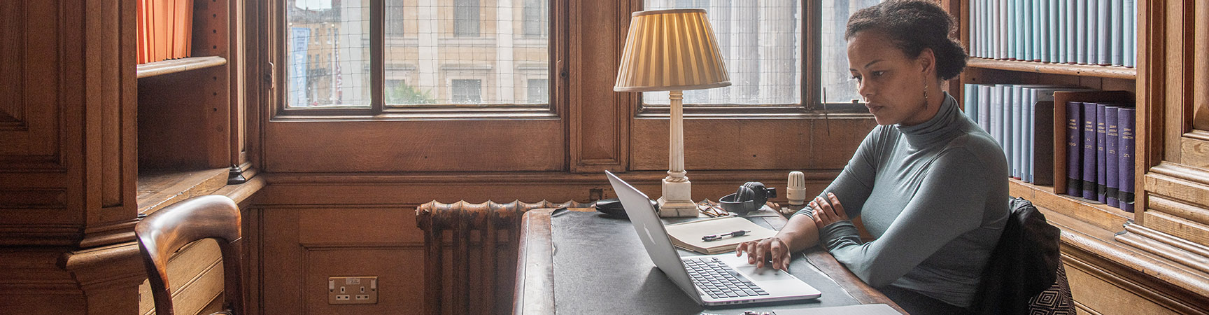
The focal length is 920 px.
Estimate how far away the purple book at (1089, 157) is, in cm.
224.8
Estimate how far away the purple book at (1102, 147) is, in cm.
220.9
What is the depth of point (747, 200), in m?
2.428
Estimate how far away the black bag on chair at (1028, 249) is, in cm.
163.5
